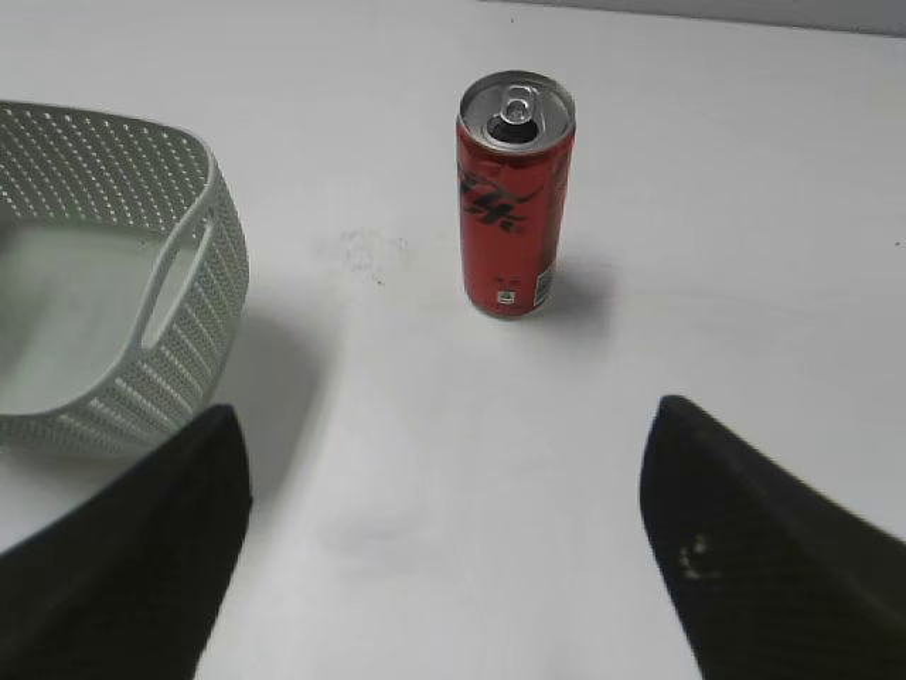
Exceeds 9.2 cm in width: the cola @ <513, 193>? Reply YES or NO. NO
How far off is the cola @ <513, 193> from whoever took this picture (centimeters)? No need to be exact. 31 cm
